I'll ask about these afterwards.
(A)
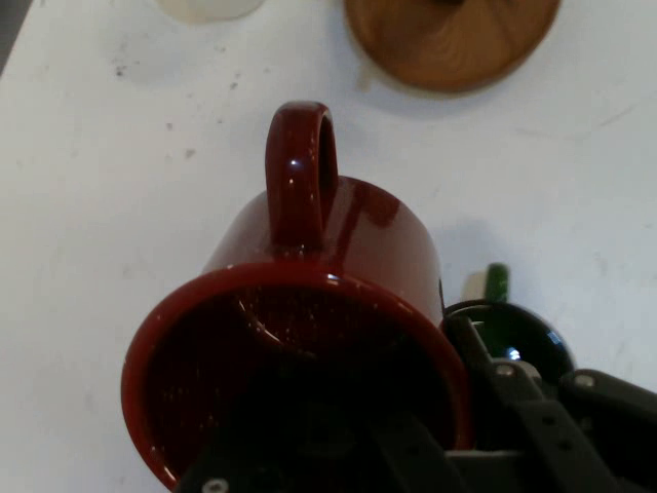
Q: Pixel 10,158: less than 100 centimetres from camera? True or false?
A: true
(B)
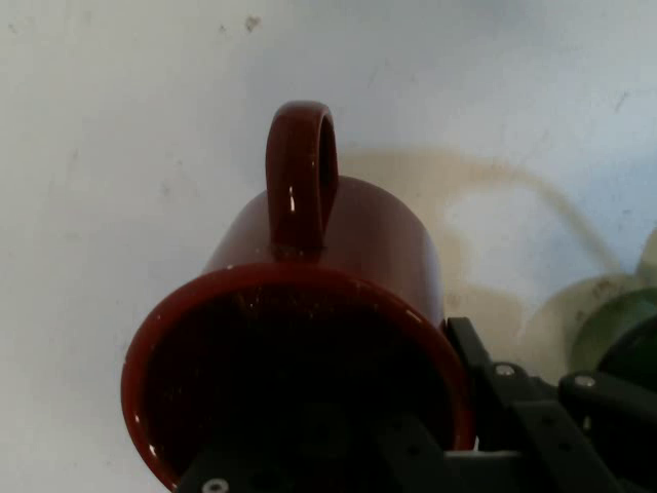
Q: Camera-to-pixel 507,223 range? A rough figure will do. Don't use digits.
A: thirty-two centimetres
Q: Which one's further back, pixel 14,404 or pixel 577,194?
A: pixel 14,404
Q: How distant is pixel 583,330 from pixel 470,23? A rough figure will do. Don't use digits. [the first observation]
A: twenty-two centimetres
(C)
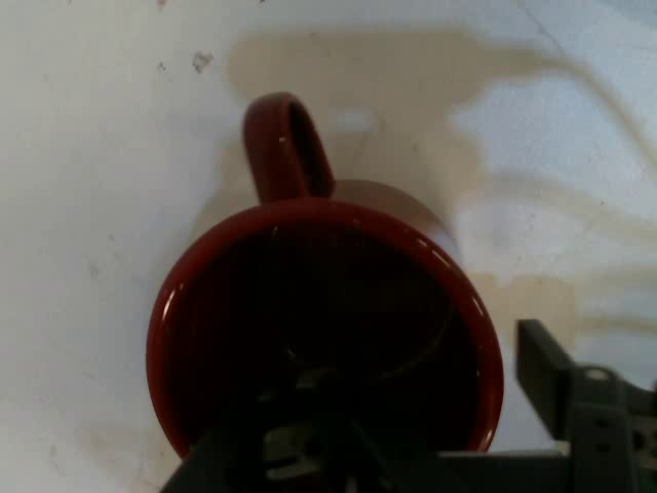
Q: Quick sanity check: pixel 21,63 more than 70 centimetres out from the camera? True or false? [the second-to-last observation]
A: false
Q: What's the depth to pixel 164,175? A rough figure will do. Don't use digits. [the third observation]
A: twenty-six centimetres
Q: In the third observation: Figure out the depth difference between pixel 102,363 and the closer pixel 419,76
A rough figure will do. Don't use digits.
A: five centimetres
